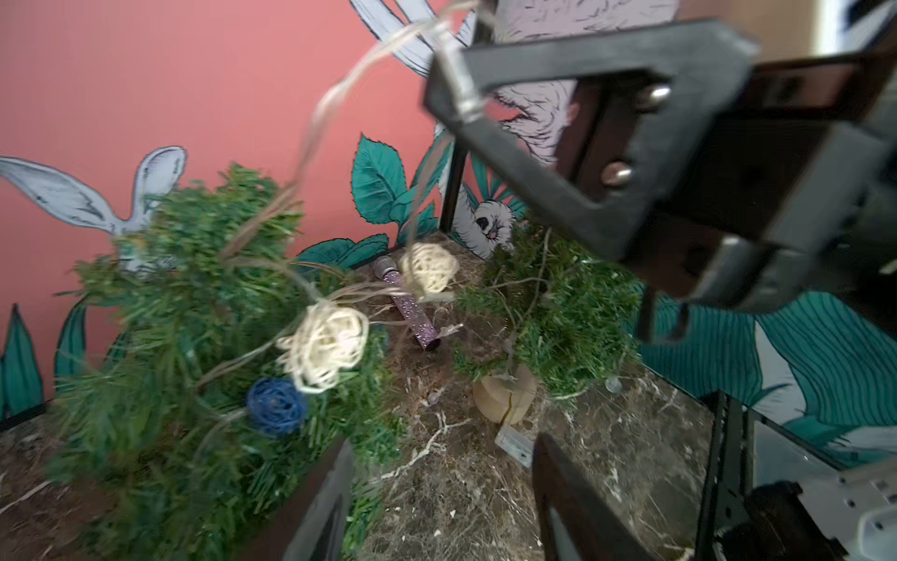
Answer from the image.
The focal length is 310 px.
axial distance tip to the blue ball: 5 cm
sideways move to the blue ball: Left 8 cm
